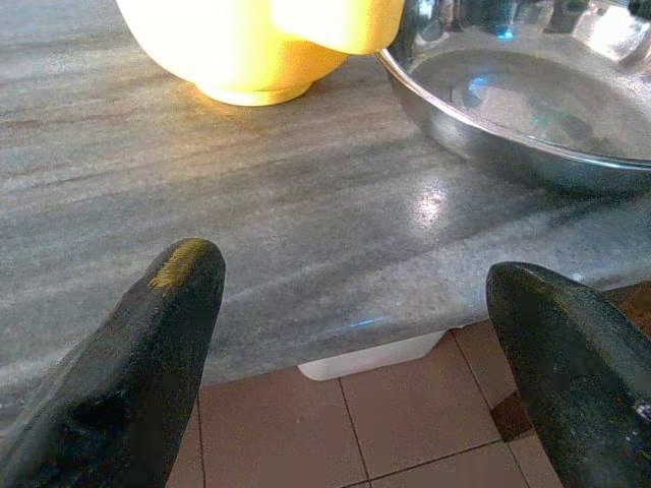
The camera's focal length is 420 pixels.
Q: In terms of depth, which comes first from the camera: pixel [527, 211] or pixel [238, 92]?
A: pixel [527, 211]
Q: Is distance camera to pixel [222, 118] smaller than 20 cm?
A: Yep
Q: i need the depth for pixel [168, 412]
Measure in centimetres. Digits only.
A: 6.9
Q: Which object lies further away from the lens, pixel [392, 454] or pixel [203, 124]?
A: pixel [392, 454]
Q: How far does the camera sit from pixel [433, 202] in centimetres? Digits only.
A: 14.6
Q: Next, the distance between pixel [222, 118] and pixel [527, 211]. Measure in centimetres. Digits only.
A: 12.3
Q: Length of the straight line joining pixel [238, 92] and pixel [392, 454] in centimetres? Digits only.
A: 76.2
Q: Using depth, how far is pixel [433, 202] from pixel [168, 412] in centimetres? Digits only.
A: 10.9
